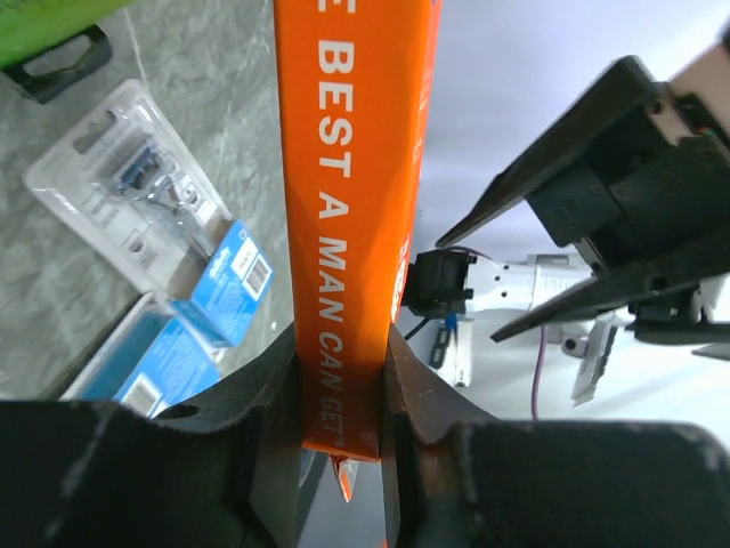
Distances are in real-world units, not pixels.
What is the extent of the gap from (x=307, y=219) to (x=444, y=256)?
50.5cm

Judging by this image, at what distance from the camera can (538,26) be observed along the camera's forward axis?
2.007 ft

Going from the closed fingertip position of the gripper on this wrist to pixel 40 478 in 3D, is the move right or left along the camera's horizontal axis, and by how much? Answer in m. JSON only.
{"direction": "left", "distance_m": 0.016}

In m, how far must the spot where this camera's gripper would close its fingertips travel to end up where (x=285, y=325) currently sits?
0.327

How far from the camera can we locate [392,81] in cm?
7.4

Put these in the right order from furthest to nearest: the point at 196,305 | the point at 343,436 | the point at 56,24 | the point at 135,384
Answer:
1. the point at 196,305
2. the point at 135,384
3. the point at 56,24
4. the point at 343,436

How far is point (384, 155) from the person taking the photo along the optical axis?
8.1cm

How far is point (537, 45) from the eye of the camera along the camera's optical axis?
2.064 feet

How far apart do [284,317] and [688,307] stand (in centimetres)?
43.6

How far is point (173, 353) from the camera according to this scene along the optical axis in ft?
0.968

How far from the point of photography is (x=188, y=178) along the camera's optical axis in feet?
1.095

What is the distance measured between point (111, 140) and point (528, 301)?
46.6 centimetres

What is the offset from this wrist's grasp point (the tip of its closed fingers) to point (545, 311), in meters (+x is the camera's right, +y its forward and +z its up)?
(0.098, 0.076, 0.000)

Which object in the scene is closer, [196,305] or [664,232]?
[664,232]

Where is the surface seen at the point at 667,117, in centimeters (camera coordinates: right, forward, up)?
(13.8, 20.1, 7.3)

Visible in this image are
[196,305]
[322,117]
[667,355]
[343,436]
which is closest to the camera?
[322,117]

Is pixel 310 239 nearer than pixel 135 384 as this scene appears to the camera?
Yes

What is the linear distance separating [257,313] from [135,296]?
135 millimetres

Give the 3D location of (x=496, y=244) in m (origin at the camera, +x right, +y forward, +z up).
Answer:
(0.280, 0.938, 0.067)

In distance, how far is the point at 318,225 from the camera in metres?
0.091

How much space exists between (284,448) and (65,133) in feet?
0.803

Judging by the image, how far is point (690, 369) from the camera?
3.848 ft

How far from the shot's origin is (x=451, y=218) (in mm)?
912

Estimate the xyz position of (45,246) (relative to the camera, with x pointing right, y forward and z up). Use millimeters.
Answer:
(-174, 241, 17)

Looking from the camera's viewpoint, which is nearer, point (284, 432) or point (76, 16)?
point (284, 432)

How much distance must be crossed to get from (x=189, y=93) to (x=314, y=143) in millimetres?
300

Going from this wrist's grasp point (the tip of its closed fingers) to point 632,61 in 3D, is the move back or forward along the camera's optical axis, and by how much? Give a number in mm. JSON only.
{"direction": "forward", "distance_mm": 43}
